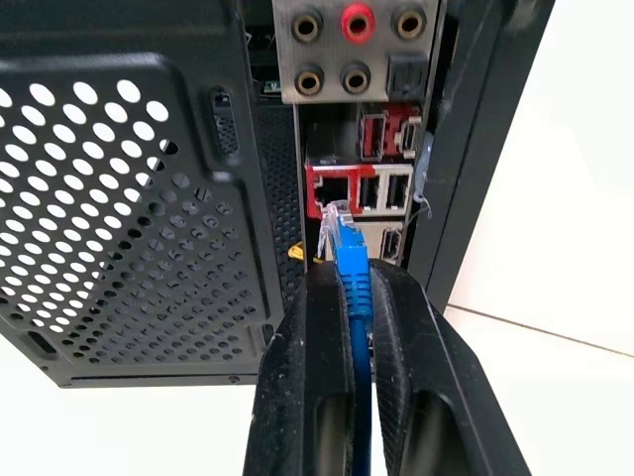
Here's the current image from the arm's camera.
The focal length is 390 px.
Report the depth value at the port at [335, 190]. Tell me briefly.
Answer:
Close to 12.8 cm.
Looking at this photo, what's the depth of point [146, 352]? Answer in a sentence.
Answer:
Its depth is about 18.3 cm.
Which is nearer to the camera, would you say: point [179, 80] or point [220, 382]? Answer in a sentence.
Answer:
That would be point [179, 80].
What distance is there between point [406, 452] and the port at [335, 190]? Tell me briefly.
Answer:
Just about 8.2 cm.
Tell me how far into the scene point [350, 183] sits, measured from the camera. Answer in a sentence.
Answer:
It's about 12.2 cm away.
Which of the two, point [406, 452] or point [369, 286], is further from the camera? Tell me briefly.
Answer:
Point [369, 286], I'd say.
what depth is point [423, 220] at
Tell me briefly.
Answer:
Depth: 12.4 cm.
